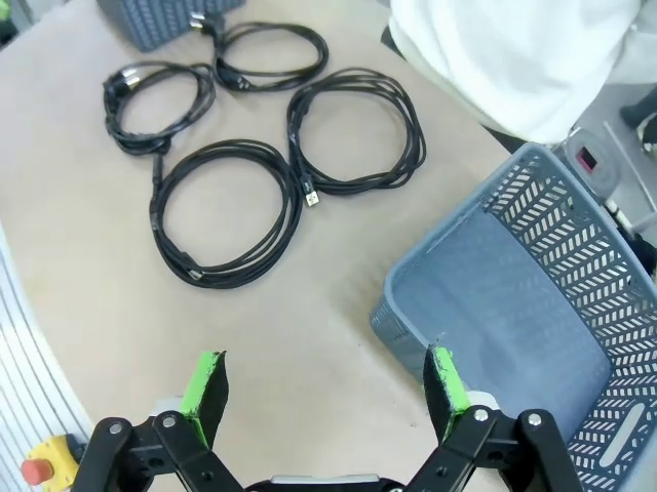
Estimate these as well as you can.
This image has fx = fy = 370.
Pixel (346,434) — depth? 32.9 cm
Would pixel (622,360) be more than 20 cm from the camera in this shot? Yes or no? yes
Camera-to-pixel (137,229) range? 37.8 cm
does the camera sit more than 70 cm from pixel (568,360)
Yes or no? no
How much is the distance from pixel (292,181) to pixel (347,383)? 21.8 cm
